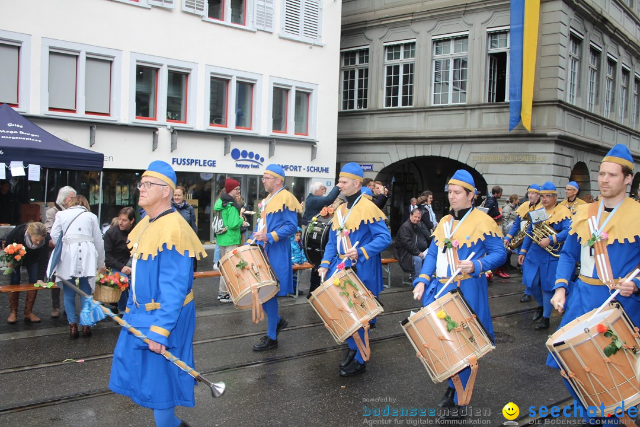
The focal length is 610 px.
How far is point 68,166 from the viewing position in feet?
39.2

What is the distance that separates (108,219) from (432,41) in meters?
13.0

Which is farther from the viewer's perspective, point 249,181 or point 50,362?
point 249,181

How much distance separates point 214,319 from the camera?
28.9 ft

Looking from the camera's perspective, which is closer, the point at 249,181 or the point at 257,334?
the point at 257,334

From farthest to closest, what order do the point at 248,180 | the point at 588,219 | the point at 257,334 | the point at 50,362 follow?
1. the point at 248,180
2. the point at 257,334
3. the point at 50,362
4. the point at 588,219

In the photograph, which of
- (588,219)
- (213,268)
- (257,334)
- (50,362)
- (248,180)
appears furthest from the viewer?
(248,180)

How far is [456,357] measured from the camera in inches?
185

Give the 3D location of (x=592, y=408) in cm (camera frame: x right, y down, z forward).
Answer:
(185, 132, 411)

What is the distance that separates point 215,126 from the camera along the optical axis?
1892 centimetres

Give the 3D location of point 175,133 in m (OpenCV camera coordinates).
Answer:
(-4.22, -2.32, 17.72)

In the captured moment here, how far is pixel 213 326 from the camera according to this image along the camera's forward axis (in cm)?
840

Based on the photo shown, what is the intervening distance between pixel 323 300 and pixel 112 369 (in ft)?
7.76

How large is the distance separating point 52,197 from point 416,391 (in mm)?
12990

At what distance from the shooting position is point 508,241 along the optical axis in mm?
10930

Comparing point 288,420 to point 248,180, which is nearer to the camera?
point 288,420

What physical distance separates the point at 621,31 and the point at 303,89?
1366 cm

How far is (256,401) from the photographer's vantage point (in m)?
5.53

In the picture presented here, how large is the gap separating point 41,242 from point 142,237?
518 centimetres

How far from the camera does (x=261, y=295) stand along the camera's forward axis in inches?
266

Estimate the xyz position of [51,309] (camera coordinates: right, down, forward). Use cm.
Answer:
(-408, 146, 924)

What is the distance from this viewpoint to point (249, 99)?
19750mm

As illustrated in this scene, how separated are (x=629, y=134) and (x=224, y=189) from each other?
21661 millimetres
